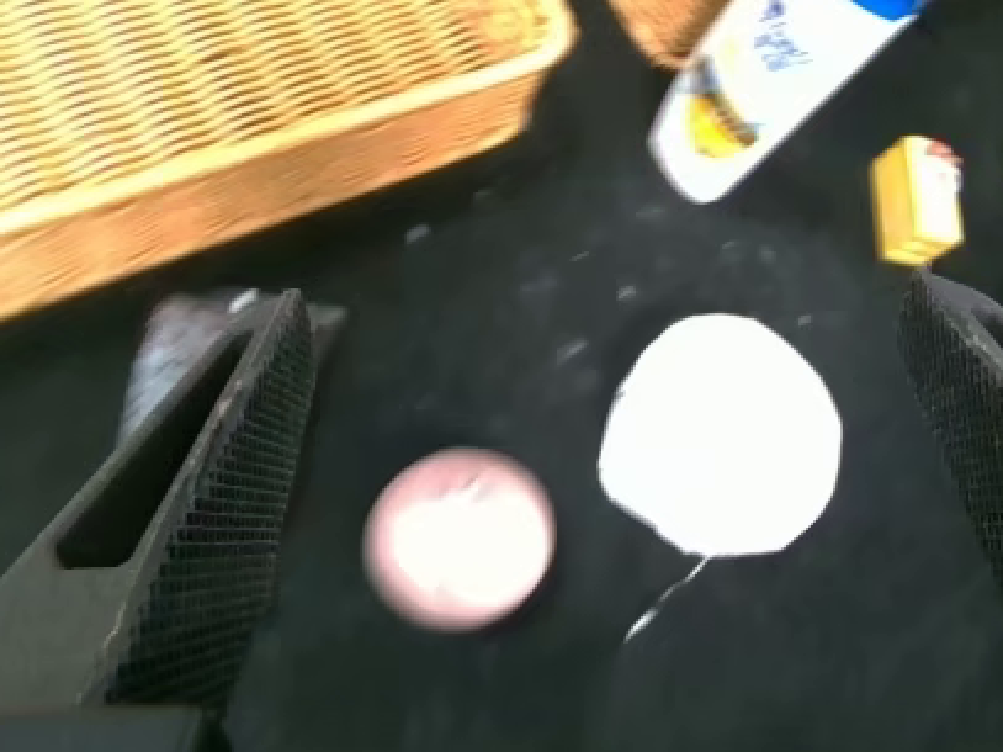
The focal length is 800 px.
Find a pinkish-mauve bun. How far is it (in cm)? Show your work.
Location: (462, 533)
Edge pixels: (392, 607), (528, 471)
Span in the image = sqrt((528 - 392)^2 + (607 - 471)^2) = 192 px
True span ≈ 7.0 cm
Depth = focal length * true span / span in the image = 800 * 7.0 / 192 = 29.2 cm
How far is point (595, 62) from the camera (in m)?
0.434
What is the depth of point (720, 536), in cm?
32.9
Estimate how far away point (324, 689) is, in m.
0.295
